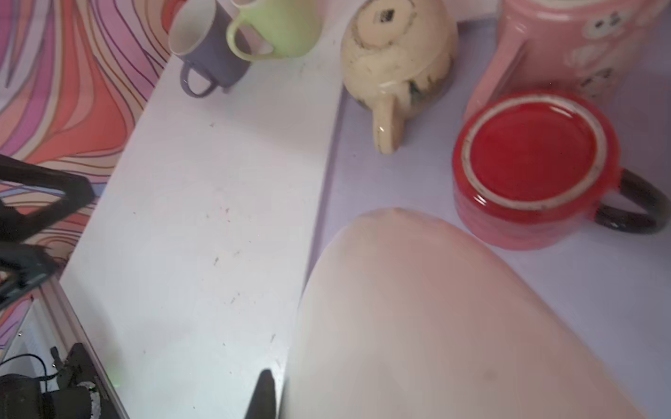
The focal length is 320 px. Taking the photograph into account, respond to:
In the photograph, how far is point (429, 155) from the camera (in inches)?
12.66

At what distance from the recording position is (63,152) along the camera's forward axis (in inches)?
19.91

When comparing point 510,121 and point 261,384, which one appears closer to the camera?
point 261,384

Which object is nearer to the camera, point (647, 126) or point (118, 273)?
point (647, 126)

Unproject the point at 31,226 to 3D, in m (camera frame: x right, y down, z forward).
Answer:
(-0.185, 0.010, 0.165)

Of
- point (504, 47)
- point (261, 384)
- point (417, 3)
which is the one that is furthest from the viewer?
point (417, 3)

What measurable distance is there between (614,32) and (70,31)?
665 millimetres

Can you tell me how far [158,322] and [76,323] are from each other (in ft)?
0.682

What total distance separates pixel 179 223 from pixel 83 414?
0.273 m

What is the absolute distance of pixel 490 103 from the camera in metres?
0.230

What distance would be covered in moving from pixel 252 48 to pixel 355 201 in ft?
0.948

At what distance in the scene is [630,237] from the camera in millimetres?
258

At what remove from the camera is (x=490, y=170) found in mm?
218

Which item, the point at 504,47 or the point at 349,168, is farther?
the point at 349,168

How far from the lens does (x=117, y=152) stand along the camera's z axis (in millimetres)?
584

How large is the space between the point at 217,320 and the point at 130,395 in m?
0.176

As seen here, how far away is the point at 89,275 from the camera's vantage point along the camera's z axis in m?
0.490

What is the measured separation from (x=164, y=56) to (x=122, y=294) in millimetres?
441

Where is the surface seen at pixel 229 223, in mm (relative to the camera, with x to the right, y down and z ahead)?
(-142, 17, 399)

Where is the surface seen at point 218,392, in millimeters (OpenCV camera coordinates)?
(-137, 197, 348)

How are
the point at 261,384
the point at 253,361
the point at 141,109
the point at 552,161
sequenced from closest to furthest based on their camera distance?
the point at 261,384
the point at 552,161
the point at 253,361
the point at 141,109

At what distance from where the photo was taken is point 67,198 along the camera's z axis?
0.531 ft

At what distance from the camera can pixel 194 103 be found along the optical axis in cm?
48.4
